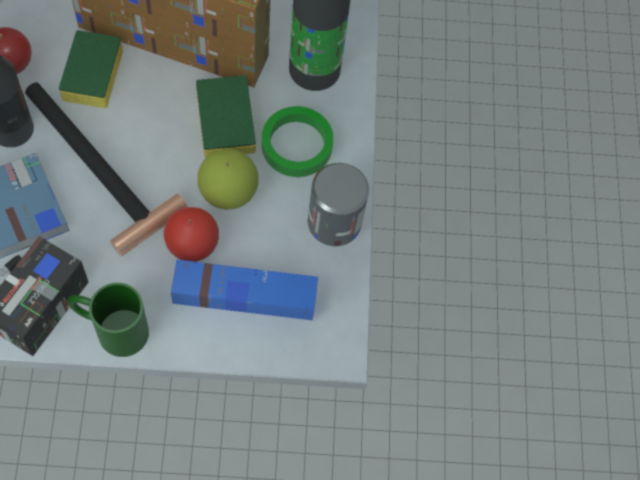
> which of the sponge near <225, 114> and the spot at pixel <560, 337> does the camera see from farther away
The spot at pixel <560, 337>
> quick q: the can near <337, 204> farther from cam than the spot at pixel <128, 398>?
No
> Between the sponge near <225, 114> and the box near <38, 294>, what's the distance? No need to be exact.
About 0.4 m
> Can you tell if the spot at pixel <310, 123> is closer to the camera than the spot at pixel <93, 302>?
No
